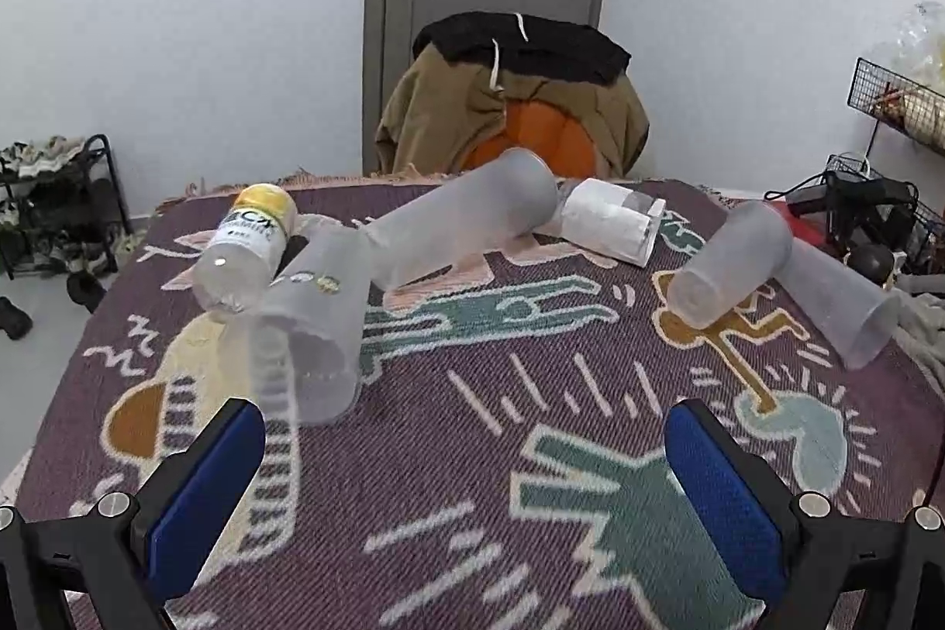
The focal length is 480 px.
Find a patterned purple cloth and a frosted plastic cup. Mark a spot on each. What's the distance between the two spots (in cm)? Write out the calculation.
Patterned purple cloth: pixel (486, 551), depth ≈ 21.9 cm
Frosted plastic cup: pixel (498, 201), depth ≈ 43.5 cm
Difference across the image ≈ 20.9 cm
Depth difference = 43.5 − 21.9 = 21.6 cm
Distance = √(difference across the image² + depth difference²) = √(20.9² + 21.6²) = 30.1 cm
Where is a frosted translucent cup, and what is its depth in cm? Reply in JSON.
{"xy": [856, 313], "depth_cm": 32.1}
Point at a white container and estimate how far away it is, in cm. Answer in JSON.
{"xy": [236, 267], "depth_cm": 32.7}
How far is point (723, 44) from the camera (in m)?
1.05
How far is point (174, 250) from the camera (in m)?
0.41
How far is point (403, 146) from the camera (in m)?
1.05
